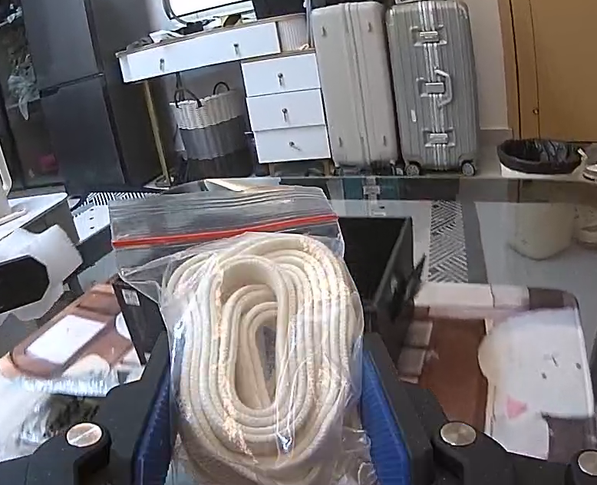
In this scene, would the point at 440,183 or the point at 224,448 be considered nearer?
the point at 224,448

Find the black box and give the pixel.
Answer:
(382, 268)

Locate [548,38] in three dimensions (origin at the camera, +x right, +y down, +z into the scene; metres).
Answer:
(1.277, -1.011, 1.975)

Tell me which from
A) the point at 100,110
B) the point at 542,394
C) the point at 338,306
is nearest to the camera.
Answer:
the point at 338,306

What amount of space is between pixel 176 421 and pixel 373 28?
1924 mm

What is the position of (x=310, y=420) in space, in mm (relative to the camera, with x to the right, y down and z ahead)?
(3, 42, 104)

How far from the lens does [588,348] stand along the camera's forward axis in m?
0.273

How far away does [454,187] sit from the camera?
608mm

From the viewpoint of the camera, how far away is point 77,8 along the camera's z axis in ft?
6.552

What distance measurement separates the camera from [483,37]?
207.1cm

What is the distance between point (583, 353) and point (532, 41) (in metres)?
2.271

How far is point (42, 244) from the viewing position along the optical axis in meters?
0.179

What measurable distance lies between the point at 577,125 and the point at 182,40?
205.1 centimetres

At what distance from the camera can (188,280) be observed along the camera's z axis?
0.129 m

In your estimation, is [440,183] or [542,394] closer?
[542,394]

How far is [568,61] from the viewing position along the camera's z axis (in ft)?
6.547

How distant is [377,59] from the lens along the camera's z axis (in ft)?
5.953

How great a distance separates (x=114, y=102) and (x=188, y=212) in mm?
2379
